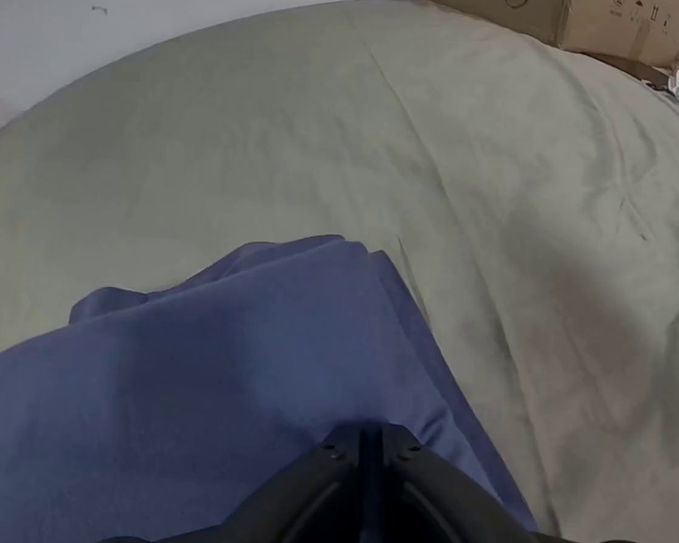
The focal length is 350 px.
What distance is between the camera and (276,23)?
617 mm

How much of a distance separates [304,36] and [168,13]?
0.55m

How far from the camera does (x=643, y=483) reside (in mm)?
88

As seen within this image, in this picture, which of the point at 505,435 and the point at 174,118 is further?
the point at 174,118

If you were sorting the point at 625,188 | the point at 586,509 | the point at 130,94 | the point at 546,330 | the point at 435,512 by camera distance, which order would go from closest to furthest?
1. the point at 435,512
2. the point at 586,509
3. the point at 546,330
4. the point at 625,188
5. the point at 130,94

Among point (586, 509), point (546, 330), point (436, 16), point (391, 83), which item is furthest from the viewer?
point (436, 16)

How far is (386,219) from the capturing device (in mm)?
194

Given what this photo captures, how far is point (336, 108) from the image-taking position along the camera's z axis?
11.41 inches

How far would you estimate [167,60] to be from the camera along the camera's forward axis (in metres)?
0.54

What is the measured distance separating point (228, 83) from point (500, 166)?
0.33m

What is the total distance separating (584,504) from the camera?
0.296 ft

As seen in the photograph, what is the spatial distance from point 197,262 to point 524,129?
275 millimetres

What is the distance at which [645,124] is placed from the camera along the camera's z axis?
27.7 cm

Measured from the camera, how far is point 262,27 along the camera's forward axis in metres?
0.61

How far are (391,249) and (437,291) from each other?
3.5 cm

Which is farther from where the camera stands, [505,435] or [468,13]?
[468,13]

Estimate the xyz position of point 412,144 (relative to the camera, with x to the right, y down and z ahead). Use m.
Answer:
(0.053, -0.094, 0.242)

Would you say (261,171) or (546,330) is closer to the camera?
(546,330)

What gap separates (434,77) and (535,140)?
0.486 feet

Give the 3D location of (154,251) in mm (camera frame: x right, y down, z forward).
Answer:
(-115, -13, 198)

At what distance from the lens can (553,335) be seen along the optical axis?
13.8 centimetres

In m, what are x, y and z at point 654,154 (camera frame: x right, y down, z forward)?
(0.309, -0.122, 0.235)

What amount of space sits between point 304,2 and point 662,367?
1.09 m
